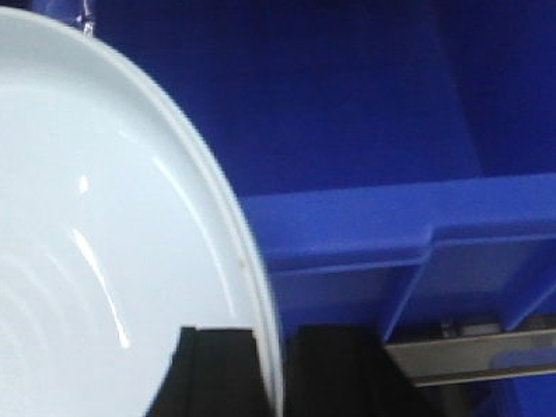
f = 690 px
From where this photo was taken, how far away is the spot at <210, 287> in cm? Roughly 13.7 cm from the viewpoint.
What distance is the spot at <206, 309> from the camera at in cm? I'd estimate 13.8 cm.
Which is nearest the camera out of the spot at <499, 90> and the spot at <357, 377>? The spot at <357, 377> is the nearer one.
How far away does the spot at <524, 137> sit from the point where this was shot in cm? That's 37.6 cm.
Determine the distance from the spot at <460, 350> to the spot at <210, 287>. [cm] Looks like 28.1 cm.
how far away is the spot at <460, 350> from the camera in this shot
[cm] It's about 38.7 cm away.
